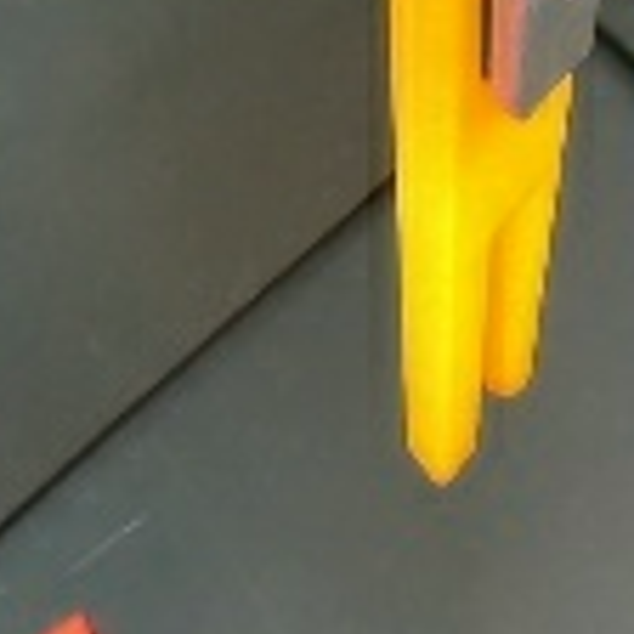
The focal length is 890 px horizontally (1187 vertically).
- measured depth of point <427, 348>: 8.1 in
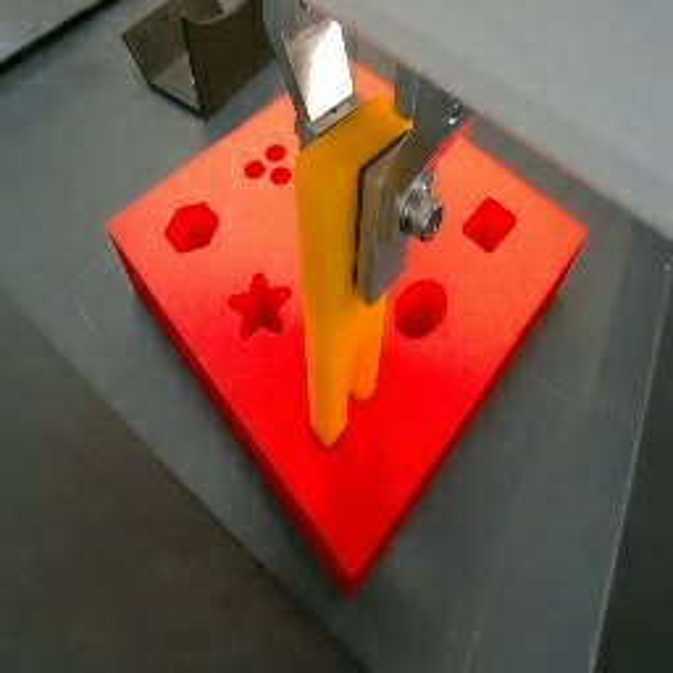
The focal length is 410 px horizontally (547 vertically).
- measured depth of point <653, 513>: 8.8 in
